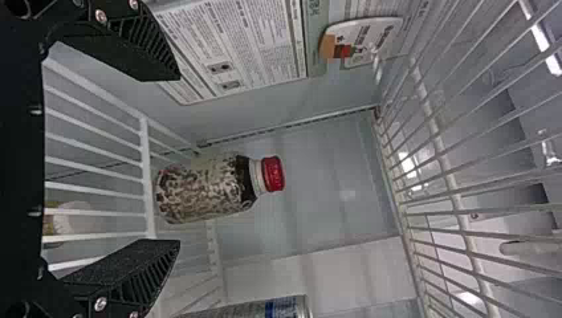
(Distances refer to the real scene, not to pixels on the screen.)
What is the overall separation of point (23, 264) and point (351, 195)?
40.3 cm

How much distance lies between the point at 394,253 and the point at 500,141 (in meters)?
0.224

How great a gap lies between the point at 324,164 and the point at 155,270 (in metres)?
0.338

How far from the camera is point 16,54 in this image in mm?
75

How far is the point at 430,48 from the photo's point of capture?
24.0cm

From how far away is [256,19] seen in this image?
21.2 centimetres

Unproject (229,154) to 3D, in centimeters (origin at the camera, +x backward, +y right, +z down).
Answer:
(-29.9, -5.8, -0.3)

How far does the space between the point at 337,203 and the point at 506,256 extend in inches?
9.21

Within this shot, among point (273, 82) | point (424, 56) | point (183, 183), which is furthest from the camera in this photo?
point (273, 82)

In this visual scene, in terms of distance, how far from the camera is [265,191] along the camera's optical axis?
0.977 feet

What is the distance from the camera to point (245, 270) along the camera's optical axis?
1.391ft

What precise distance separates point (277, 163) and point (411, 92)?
0.155 m

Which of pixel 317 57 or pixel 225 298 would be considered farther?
pixel 225 298

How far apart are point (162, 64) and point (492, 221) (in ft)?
1.474

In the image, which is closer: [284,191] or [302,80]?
[302,80]

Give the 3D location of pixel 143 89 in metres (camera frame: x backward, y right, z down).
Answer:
(-0.272, -0.135, -0.065)

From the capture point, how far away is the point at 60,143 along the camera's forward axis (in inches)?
13.70

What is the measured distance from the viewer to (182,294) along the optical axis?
0.323 m

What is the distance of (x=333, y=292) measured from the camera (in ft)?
1.308

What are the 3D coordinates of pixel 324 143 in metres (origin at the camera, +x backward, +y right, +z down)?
(-0.457, 0.061, -0.022)

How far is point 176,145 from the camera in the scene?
0.388 meters

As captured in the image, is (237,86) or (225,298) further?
(225,298)

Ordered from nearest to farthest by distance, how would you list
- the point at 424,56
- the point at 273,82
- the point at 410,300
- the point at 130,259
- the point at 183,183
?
the point at 130,259, the point at 424,56, the point at 183,183, the point at 273,82, the point at 410,300
